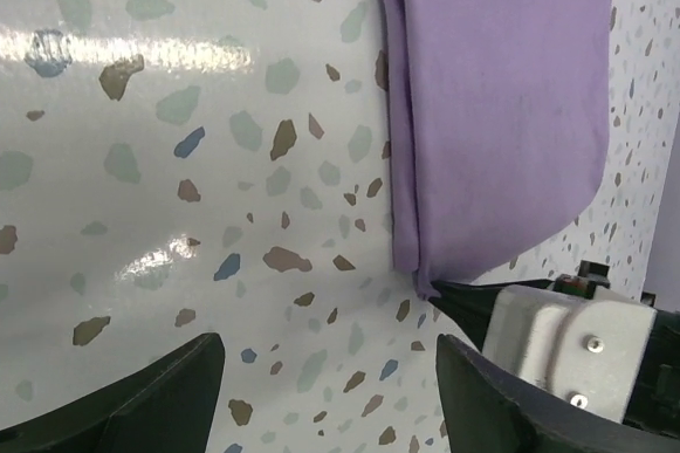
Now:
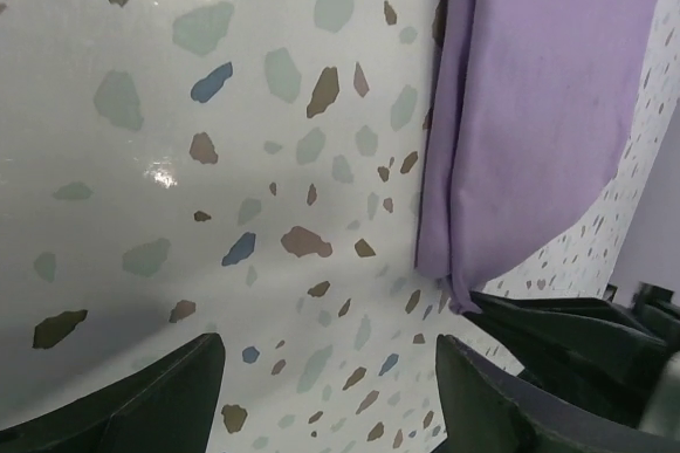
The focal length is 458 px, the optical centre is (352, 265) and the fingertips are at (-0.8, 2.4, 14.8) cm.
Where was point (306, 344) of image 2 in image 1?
[299, 348]
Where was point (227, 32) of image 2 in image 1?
[197, 105]
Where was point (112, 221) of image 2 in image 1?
[124, 249]
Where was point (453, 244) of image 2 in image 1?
[421, 242]
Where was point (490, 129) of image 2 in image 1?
[443, 137]
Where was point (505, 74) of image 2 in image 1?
[447, 88]
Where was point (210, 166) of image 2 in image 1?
[195, 204]
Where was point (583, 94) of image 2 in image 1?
[542, 104]
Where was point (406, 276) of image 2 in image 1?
[391, 287]
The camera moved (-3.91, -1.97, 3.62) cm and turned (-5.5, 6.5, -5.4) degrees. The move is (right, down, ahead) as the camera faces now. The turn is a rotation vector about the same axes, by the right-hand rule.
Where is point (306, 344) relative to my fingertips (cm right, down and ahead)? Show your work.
Same point in image 1: (299, 348)
Lens distortion: small
Without the rotation = (299, 348) rotated by (5.5, -6.5, 5.4) degrees = (241, 297)
Disparity in x = 241 − 306 = -65 px
Pixels from centre = 241 − 352 = -111 px
Depth = (focal length × move right − pixels from centre × move ahead) / disparity = (458 × (-3.91) − (-111) × 3.62) / (-65) = (-1790.78 − (-401.82)) / (-65) = -1388.96 / (-65) = 21.4 cm
Right of the camera = (x − centre x) × depth / focal length = (306 − 352) × 21.4 / 458 = -2.1 cm
Down from the camera = (y − centre y) × depth / focal length = (344 − 265) × 21.4 / 458 = 3.7 cm
Offset = (right, down, depth) − fingertips = (-2.1, 3.7, 21.4) − (-0.8, 2.4, 14.8) = (-1.3, 1.3, 6.6) cm
Between the fingers? no
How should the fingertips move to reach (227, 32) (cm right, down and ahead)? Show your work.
Same point in image 1: (197, 105)
Lens distortion: small
Without the rotation = (197, 105) rotated by (5.5, -6.5, 5.4) degrees = (148, 27)
Disparity in x = 148 − 227 = -79 px
Pixels from centre = 148 − 352 = -204 px
Depth = (focal length × move right − pixels from centre × move ahead) / disparity = (458 × (-3.91) − (-204) × 3.62) / (-79) = (-1790.78 − (-738.48)) / (-79) = -1052.3 / (-79) = 13.3 cm
Right of the camera ≈ -3.7 cm
Down from the camera ≈ -6.9 cm
Offset = (right, down, depth) − fingertips = (-3.7, -6.9, 13.3) − (-0.8, 2.4, 14.8) = (-2.9, -9.3, -1.5) cm
Between the fingers? no
